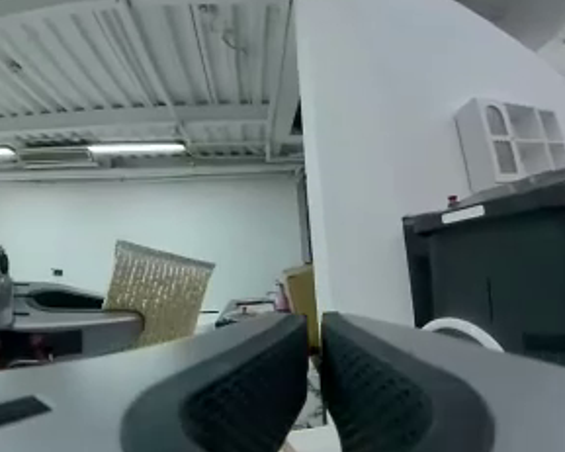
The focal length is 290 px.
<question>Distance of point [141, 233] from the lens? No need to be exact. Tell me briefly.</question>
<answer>Maybe 4.1 m.</answer>
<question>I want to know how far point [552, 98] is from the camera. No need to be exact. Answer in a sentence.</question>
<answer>Its depth is about 2.0 m.</answer>
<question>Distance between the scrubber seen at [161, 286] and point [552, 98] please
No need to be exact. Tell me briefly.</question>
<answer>3.4 m or so.</answer>
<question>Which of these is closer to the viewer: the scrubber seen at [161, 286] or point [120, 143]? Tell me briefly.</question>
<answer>The scrubber seen at [161, 286], I think.</answer>
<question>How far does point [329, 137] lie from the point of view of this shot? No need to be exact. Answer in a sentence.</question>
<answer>It's about 0.8 m away.</answer>
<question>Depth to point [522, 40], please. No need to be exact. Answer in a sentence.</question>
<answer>I'd say 3.5 m.</answer>
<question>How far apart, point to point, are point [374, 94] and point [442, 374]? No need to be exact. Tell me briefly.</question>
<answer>About 1.0 m apart.</answer>
